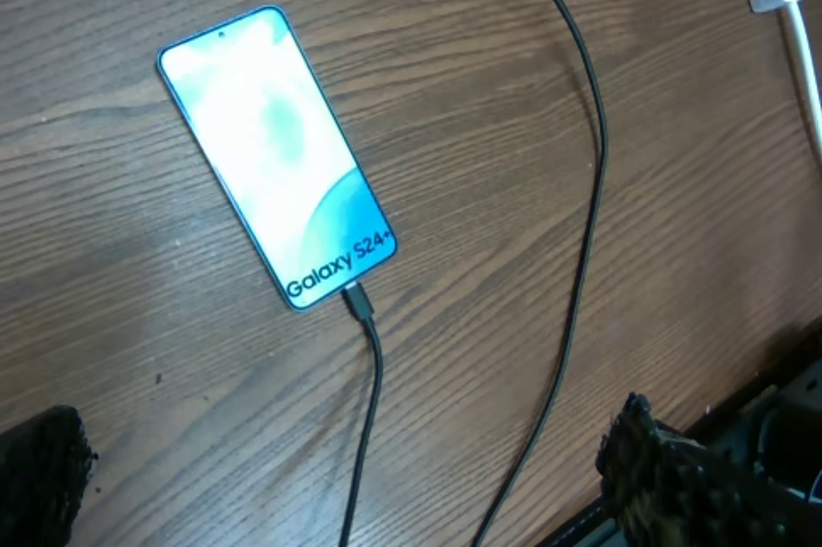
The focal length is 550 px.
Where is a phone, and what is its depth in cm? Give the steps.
Location: (236, 71)
Edges: (214, 27), (344, 286)
Size in pixels = √((344 − 214)² + (286 − 27)²) = 290 px
Actual size ≈ 15.7 cm
Depth = focal length × actual size ÷ size in pixels = 550 × 15.7 ÷ 290 = 29.8 cm
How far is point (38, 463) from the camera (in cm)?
8.2
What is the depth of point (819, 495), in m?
0.356
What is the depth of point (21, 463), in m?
0.079
